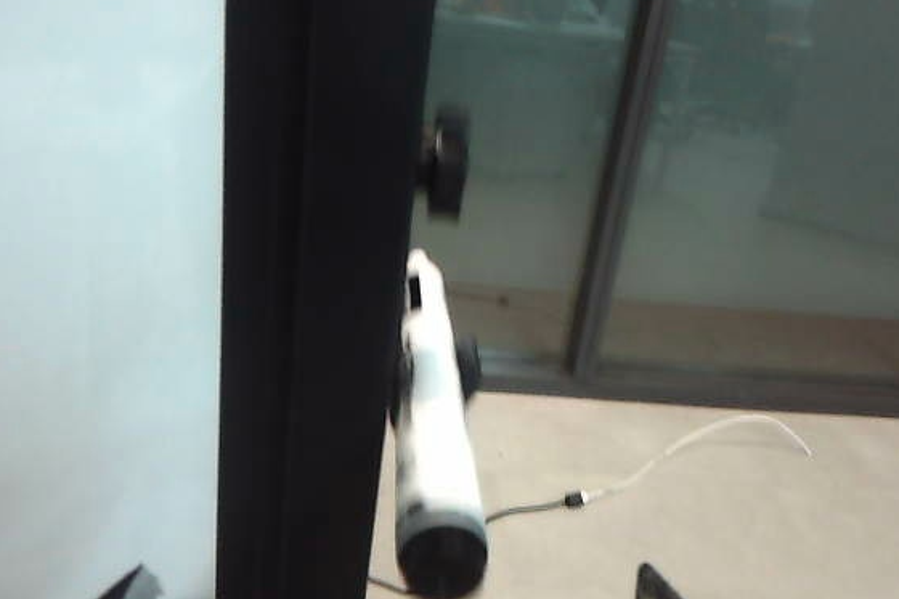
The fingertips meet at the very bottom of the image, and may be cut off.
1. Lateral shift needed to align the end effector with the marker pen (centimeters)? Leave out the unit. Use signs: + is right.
0.2
